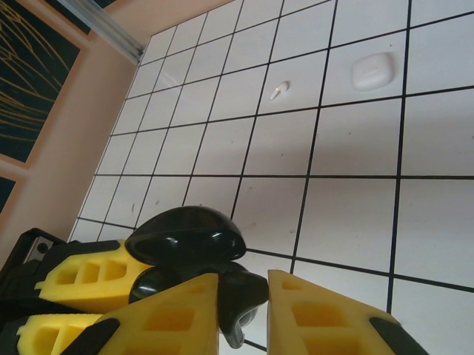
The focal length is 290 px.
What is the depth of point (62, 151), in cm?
67.5
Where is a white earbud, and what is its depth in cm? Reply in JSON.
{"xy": [278, 90], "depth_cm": 43.5}
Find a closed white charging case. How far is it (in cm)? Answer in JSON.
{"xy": [371, 70], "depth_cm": 34.3}
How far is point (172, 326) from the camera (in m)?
0.071
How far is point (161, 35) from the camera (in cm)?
73.9
